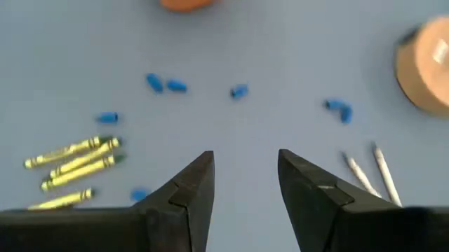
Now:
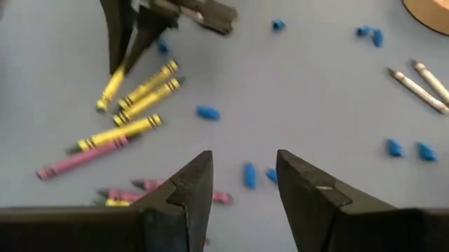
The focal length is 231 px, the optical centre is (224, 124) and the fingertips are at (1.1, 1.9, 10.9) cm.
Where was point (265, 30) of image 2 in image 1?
[222, 95]
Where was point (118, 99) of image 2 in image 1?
[51, 168]
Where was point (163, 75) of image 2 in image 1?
[101, 149]
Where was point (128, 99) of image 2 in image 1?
[58, 169]
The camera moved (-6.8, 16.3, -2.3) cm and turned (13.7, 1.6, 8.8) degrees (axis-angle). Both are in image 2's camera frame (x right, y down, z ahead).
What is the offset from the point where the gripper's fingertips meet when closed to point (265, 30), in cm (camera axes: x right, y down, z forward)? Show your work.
Same point in image 1: (222, 95)
Lens distortion: small
Corrected for the turn = (222, 95) rotated by (-13.7, -1.6, -8.8) degrees = (215, 151)
Shift in y = 151 - 30 = 121 px
Pixels from centre = 151 - 124 = 27 px
Depth = (focal length · move down - pixels from centre · move ahead) / shift = (231 · 16.3 - 27 · (-2.3)) / 121 = (3765.3 - (-62.1)) / 121 = 3827.4 / 121 = 31.6 cm
Right of the camera ≈ 5.7 cm
Down from the camera ≈ -13.1 cm
From the fingertips = (right, down, depth) - fingertips = (5.7, -13.1, 31.6) - (1.1, 1.9, 10.9) = (4.6, -15.0, 20.7) cm
Would the fingertips close on that exact spot? no
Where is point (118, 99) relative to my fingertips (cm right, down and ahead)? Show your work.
Same point in image 1: (51, 168)
Lens distortion: small
Corrected for the turn = (51, 168) rotated by (-13.7, -1.6, -8.8) degrees = (38, 262)
Shift in y = 262 - 99 = 163 px
Pixels from centre = 262 - 124 = 138 px
Depth = (focal length · move down - pixels from centre · move ahead) / shift = (231 · 16.3 - 138 · (-2.3)) / 163 = (3765.3 - (-317.4)) / 163 = 4082.7 / 163 = 25.0 cm
Right of the camera = (x - centre x) · depth / focal length = (118 - 224) · 25.0 / 231 = -11.5 cm
Down from the camera = (y - centre y) · depth / focal length = (99 - 124) · 25.0 / 231 = -2.7 cm
From the fingertips = (right, down, depth) - fingertips = (-11.5, -2.7, 25.0) - (1.1, 1.9, 10.9) = (-12.6, -4.6, 14.1) cm
Would the fingertips close on that exact spot? no
